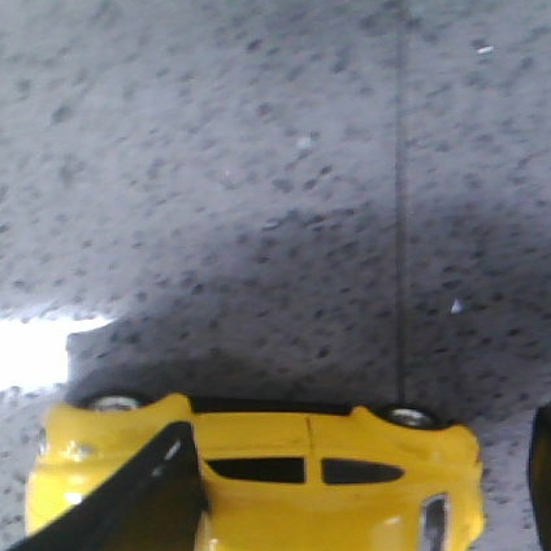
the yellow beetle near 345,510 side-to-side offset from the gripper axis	0.6 cm left
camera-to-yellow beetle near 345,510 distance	11.8 cm
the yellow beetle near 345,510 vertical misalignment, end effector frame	0.8 cm down
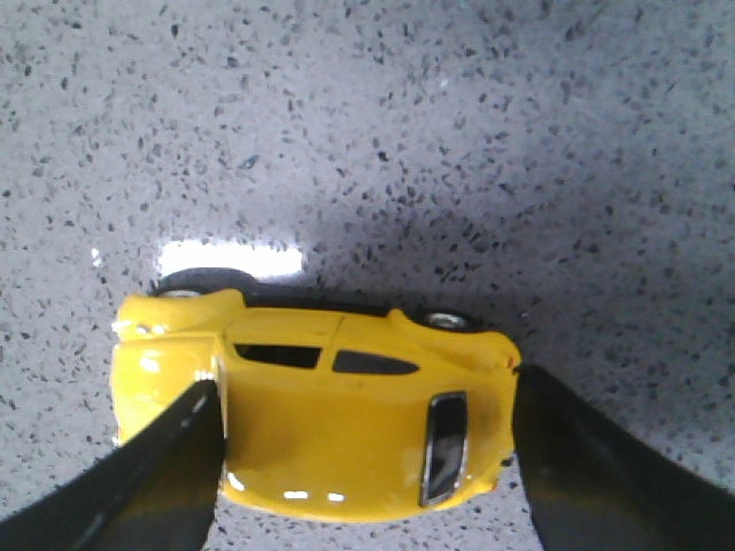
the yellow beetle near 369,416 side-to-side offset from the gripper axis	0.2 cm left
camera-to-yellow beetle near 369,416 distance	11.1 cm
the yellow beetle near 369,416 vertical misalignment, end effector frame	0.3 cm up
